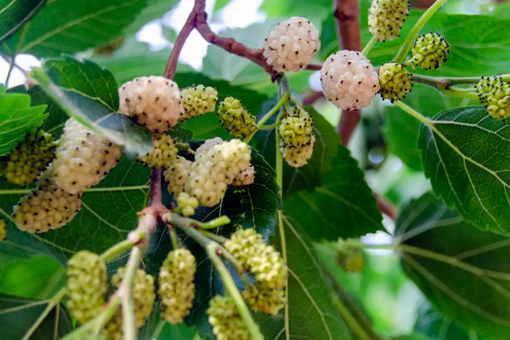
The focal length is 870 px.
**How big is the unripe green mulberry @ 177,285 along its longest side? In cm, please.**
1.8 centimeters

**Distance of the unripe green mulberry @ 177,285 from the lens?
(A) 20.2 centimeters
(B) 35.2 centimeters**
A

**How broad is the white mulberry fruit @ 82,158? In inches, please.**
0.5 inches

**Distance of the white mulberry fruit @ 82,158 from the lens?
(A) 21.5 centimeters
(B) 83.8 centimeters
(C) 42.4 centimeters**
A

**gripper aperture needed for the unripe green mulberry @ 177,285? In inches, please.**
0.3 inches

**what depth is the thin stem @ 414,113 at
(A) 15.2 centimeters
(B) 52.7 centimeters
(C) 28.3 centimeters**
C

